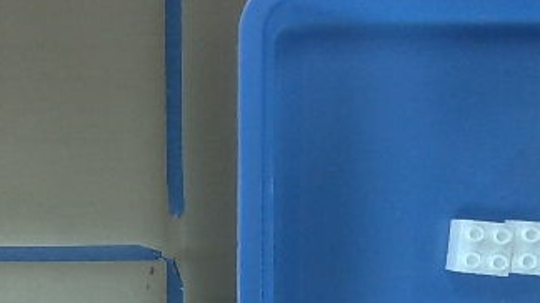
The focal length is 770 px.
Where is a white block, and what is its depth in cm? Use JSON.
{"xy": [480, 243], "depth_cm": 46.6}
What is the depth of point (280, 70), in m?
0.483
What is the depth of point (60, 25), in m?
0.487
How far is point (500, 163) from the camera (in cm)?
48.3
